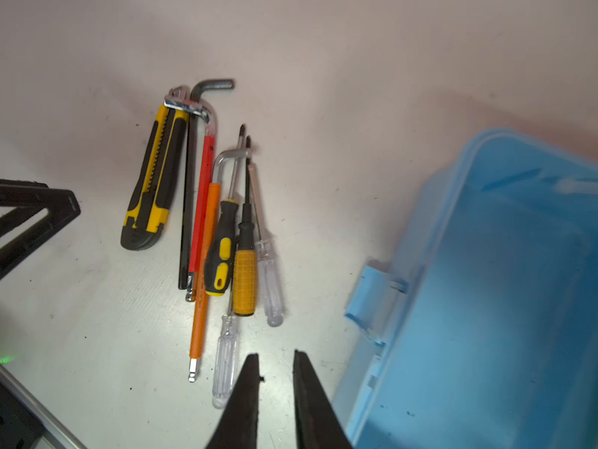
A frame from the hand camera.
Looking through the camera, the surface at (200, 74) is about 25.8cm away.
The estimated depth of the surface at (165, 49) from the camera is 26.1cm.
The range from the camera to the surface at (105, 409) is 23.4cm.
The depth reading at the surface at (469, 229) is 24.1cm.
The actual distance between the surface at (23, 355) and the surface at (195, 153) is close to 27.5cm.
